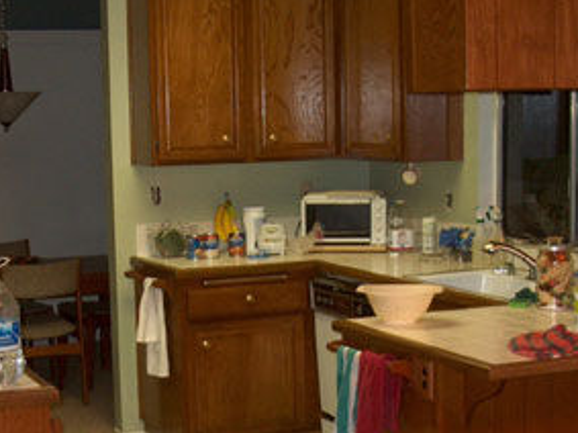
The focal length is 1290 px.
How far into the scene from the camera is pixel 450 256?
601cm

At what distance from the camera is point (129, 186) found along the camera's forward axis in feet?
21.0

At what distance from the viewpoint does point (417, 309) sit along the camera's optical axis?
4108 mm

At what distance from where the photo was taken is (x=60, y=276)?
276 inches

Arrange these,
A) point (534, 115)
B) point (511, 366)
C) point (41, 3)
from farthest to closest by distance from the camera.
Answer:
point (41, 3), point (534, 115), point (511, 366)

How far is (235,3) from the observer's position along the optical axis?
6221 millimetres

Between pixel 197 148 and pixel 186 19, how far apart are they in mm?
601

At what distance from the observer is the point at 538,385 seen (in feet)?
12.9

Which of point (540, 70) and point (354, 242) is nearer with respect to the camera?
point (540, 70)

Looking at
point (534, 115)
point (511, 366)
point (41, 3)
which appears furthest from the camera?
point (41, 3)

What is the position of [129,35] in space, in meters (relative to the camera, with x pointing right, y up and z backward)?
(-0.77, 0.87, -6.30)

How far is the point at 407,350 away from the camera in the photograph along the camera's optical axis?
3.89 meters

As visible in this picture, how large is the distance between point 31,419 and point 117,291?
3.08 metres

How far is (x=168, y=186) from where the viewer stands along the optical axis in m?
6.50

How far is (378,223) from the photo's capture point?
6.36 meters

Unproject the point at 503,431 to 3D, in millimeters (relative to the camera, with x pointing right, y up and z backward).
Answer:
(651, -654, -3883)

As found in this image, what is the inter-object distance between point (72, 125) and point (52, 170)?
15.3 inches

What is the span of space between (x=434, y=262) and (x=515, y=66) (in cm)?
223

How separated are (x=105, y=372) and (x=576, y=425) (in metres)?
4.62

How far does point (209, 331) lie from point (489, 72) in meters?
2.58

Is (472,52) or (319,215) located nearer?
(472,52)

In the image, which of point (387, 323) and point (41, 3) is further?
point (41, 3)

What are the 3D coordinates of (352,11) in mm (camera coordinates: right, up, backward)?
(309, 998, -6379)
